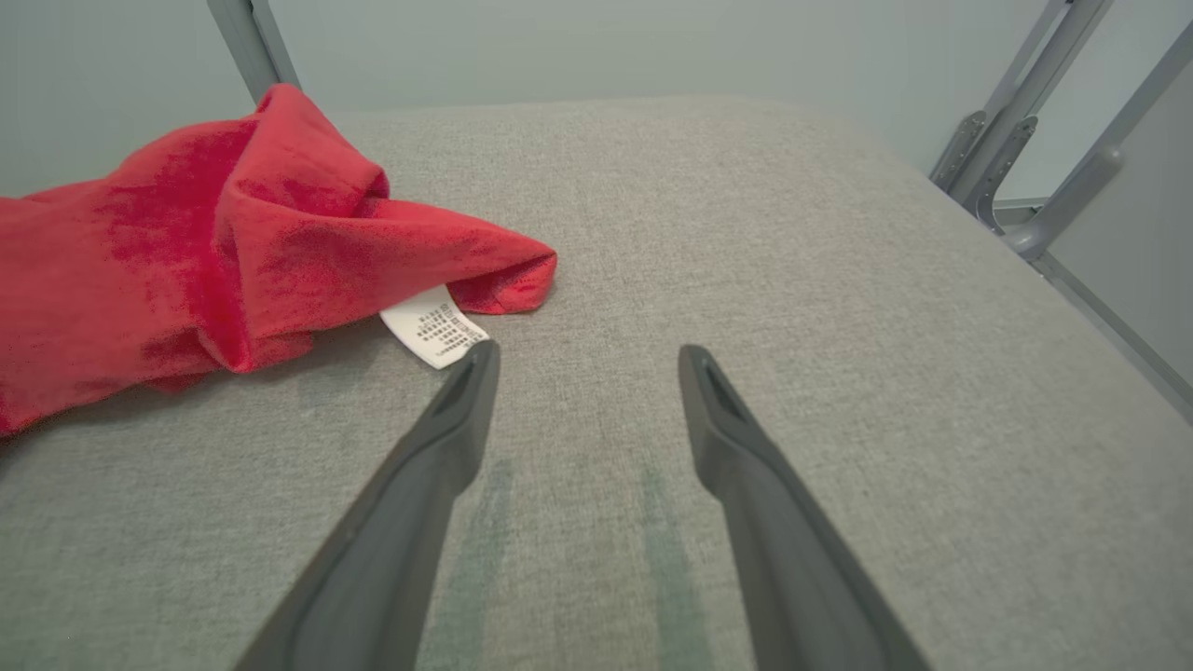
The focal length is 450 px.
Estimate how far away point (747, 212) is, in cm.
23.6
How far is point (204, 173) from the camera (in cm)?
14.8
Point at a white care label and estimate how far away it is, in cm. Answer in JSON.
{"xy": [434, 325], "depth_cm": 16.5}
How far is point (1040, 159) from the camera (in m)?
0.703
